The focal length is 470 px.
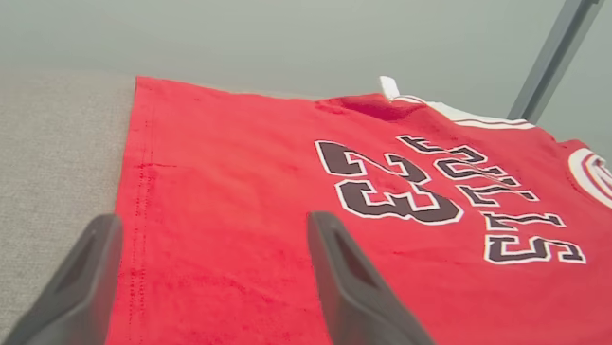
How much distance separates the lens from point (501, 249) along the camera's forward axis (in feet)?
1.011

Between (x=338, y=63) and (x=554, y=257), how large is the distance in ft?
1.816

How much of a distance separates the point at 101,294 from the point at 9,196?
215 mm

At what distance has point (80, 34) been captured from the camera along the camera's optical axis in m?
0.698

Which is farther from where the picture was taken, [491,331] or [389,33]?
[389,33]

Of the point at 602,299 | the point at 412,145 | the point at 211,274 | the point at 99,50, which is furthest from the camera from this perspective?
the point at 99,50

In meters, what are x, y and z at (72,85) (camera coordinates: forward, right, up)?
(0.396, -0.210, 0.078)

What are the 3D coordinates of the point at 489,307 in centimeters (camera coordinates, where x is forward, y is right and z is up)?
(26.7, 9.4, -7.0)

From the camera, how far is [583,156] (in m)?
0.446

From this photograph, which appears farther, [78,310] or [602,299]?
[602,299]

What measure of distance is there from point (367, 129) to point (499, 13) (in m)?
0.510

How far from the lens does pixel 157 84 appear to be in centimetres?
41.4

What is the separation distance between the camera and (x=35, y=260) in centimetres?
21.7

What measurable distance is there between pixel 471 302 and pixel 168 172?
0.608ft

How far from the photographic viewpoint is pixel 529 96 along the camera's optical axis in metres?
0.912

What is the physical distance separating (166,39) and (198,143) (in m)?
0.460

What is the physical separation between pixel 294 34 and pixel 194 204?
0.549 m

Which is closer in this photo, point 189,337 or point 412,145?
point 189,337

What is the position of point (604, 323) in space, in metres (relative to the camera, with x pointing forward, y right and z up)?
(0.276, 0.155, -0.079)

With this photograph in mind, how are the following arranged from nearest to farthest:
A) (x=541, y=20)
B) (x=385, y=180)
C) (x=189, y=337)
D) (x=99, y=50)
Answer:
(x=189, y=337), (x=385, y=180), (x=99, y=50), (x=541, y=20)

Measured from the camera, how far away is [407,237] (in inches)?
11.67

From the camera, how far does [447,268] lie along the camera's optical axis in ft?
0.928

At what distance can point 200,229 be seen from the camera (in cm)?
25.8
